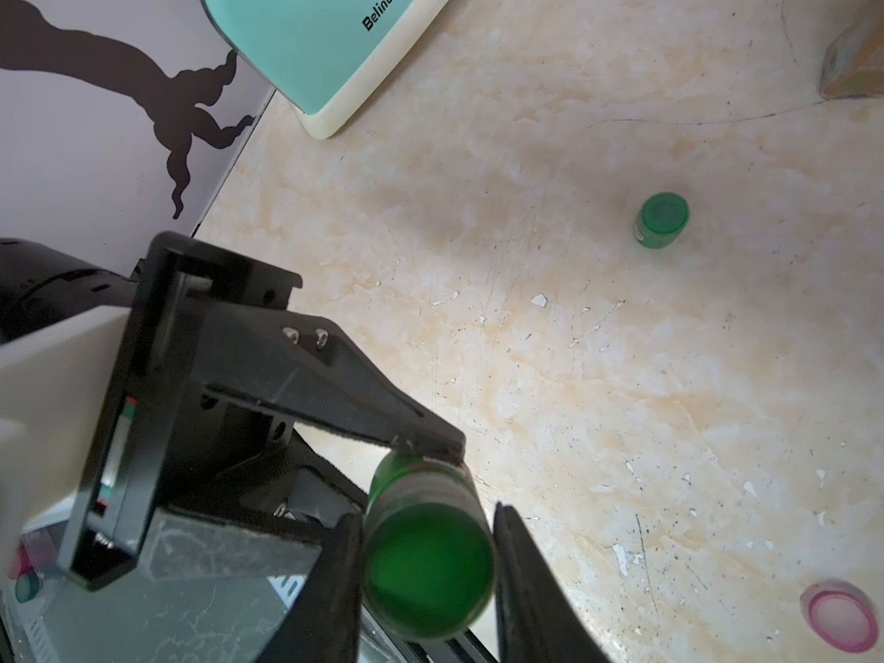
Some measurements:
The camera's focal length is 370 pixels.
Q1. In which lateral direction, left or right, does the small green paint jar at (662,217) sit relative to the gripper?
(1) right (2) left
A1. 1

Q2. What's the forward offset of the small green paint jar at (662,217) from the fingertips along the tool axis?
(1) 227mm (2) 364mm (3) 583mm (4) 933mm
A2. 1

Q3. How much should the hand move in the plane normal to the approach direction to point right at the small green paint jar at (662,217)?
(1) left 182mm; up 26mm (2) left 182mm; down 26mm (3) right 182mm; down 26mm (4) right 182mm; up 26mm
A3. 4

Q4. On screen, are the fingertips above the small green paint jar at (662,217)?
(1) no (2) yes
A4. 1

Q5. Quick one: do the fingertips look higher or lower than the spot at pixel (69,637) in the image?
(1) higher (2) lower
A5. 1

